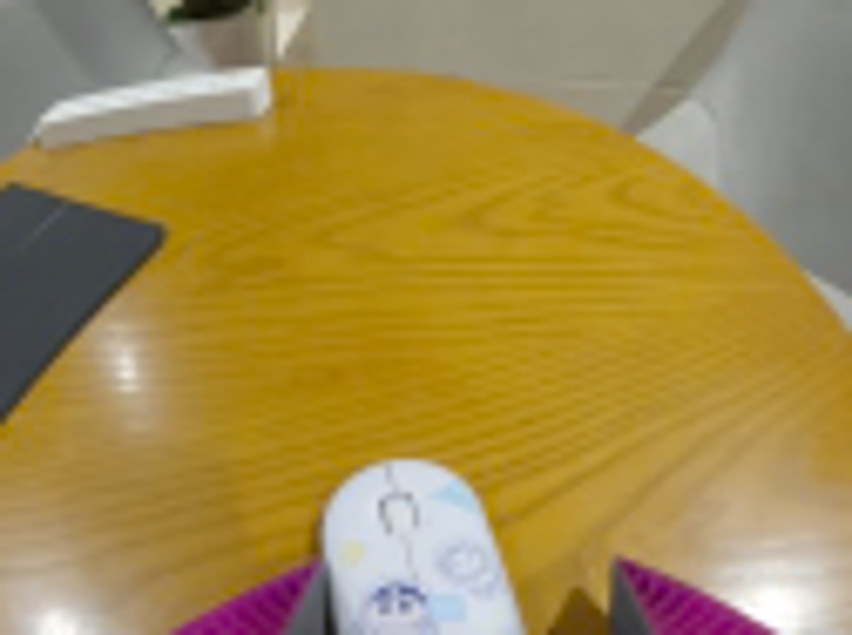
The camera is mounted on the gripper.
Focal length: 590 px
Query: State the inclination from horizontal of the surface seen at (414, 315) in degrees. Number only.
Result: 0
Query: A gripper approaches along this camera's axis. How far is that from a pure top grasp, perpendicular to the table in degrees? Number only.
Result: 44
